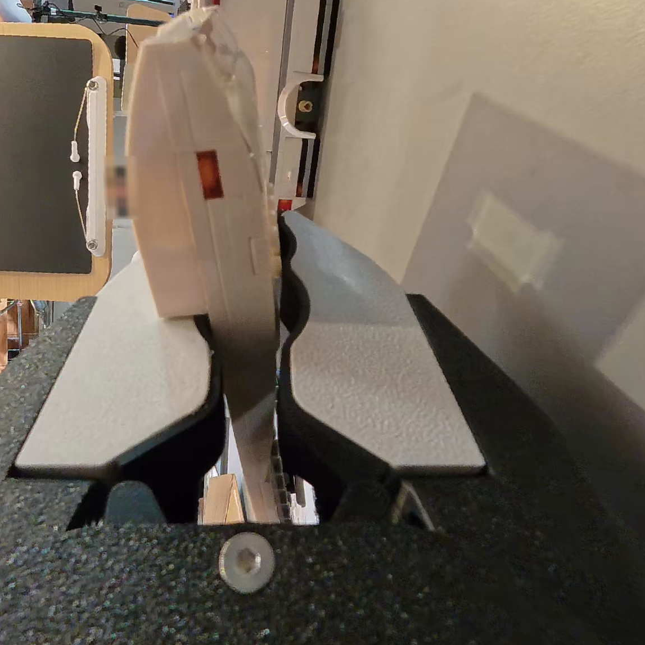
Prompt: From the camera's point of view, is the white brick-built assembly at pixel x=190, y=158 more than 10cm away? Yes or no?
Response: no

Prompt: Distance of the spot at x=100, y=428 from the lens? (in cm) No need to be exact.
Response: 7cm

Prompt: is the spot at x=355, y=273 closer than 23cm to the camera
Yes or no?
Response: yes

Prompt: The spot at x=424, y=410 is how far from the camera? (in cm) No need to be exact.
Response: 8cm

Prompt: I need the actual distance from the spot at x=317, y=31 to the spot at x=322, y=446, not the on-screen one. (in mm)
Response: 214mm

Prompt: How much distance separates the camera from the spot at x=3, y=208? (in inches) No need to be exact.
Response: 20in

